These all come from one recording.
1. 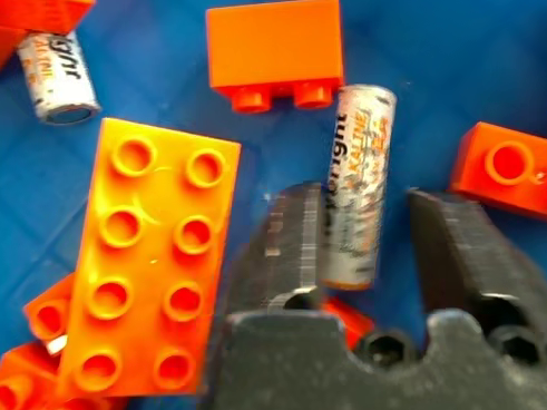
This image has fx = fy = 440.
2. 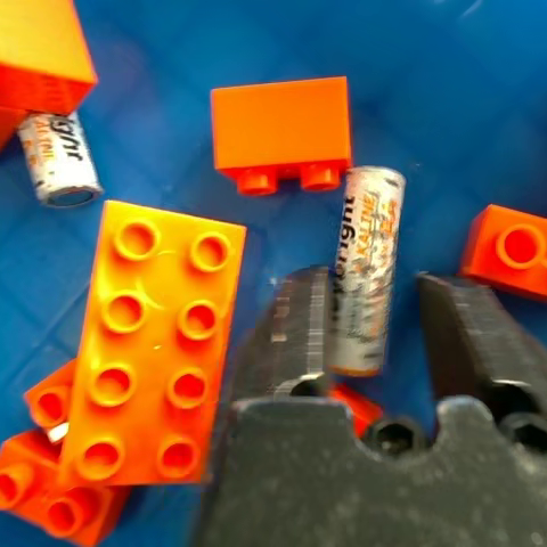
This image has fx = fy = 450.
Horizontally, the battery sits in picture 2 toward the right.
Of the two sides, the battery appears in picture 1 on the right.
